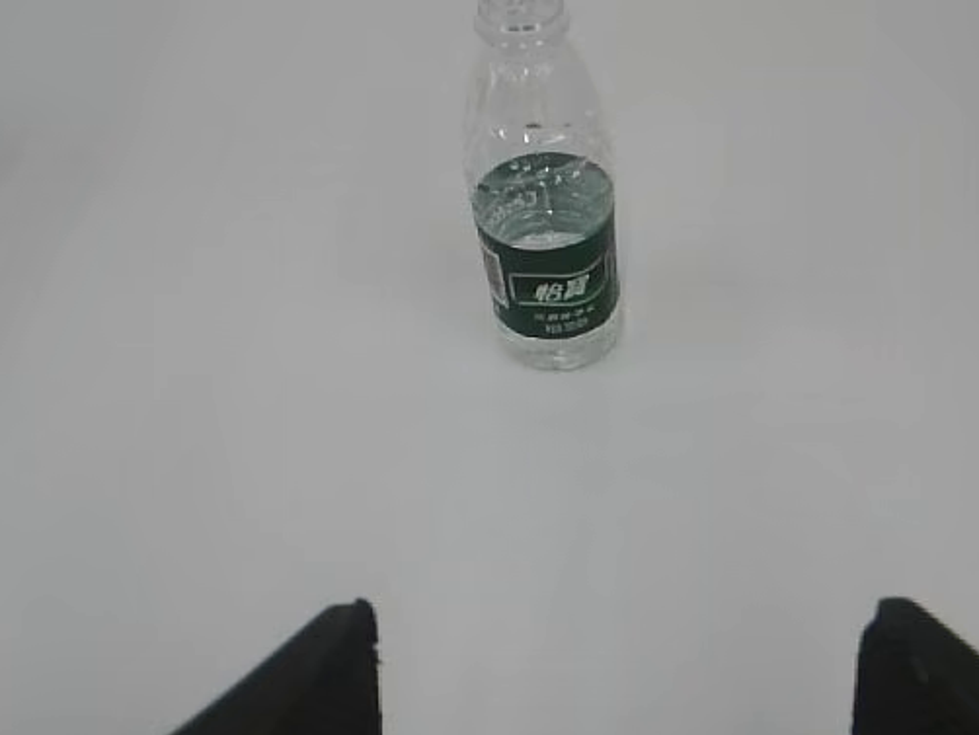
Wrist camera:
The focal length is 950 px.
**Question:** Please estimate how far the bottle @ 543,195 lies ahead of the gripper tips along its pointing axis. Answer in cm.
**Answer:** about 27.5 cm

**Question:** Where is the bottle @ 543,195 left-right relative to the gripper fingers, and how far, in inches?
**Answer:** 0.8 in left

